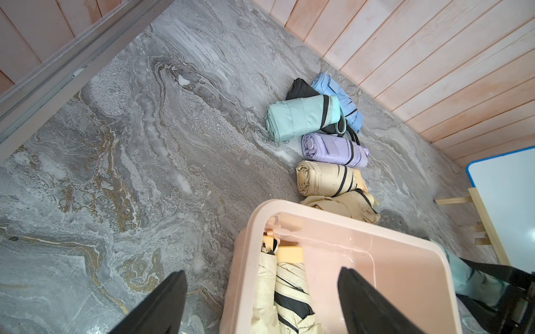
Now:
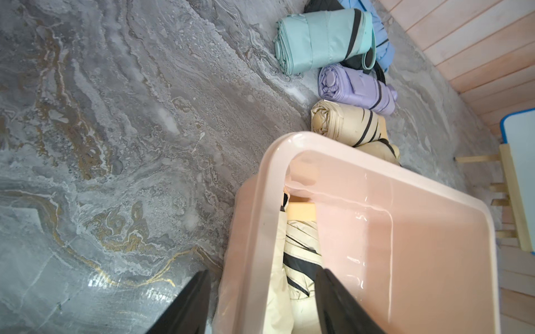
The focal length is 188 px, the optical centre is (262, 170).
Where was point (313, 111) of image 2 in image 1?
[297, 169]
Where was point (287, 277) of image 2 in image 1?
[278, 314]
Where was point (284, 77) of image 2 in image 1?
[274, 143]
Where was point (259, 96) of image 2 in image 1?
[254, 160]
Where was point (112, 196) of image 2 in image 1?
[138, 244]
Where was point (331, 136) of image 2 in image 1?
[312, 190]
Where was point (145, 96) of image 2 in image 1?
[168, 166]
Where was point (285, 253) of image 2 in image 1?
[276, 292]
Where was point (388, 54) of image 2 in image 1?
[358, 119]
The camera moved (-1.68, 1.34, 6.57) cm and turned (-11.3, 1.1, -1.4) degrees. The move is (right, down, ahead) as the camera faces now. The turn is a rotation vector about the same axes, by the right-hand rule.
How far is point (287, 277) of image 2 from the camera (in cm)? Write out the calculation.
In image 1: (278, 314)
Lens distortion: small, but non-square pixels can throw off triangulation
Depth ≈ 21.6 cm
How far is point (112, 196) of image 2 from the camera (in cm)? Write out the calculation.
In image 1: (138, 244)
Lens distortion: small
With the camera's turn undone = (138, 244) rotated by (11.3, -1.1, 1.4) degrees = (138, 202)
Disparity in x = 138 − 112 = 26 px
Pixels from centre = 138 − 262 = -124 px
Depth = (focal length × move right − pixels from centre × move ahead) ÷ disparity = (188 × (-1.68) − (-124) × 6.57) ÷ 26 = (-315.84 − (-814.68)) ÷ 26 = 498.84 ÷ 26 = 19.2 cm
